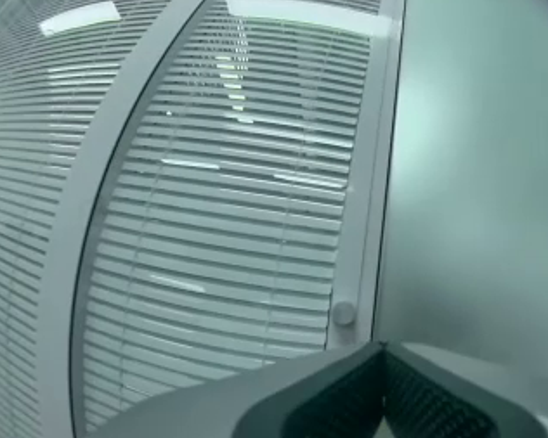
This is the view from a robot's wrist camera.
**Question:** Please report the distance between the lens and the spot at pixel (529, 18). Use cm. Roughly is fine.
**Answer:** About 38 cm

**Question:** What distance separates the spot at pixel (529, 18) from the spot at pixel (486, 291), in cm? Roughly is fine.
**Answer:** About 80 cm

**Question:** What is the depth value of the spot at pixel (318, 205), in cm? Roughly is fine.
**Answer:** About 36 cm

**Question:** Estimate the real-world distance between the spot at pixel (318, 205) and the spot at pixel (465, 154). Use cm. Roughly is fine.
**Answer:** About 26 cm

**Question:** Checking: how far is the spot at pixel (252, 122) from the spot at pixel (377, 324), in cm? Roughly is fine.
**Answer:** About 35 cm

